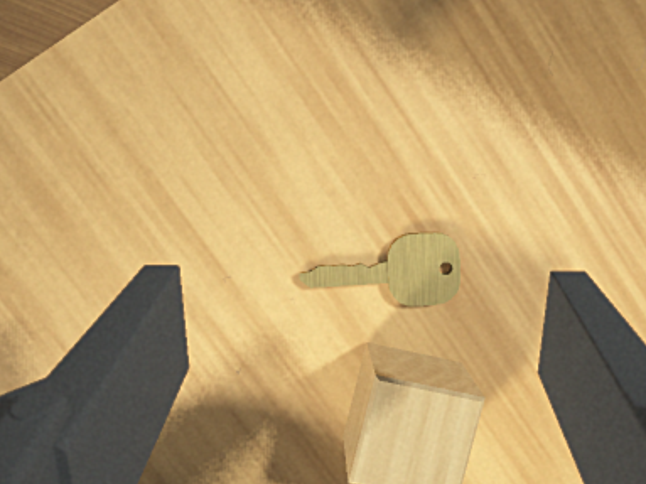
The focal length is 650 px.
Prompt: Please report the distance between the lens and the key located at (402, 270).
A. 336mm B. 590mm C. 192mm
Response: C

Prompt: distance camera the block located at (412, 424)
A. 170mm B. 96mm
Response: A

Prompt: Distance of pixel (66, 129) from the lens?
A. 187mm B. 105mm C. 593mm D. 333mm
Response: A

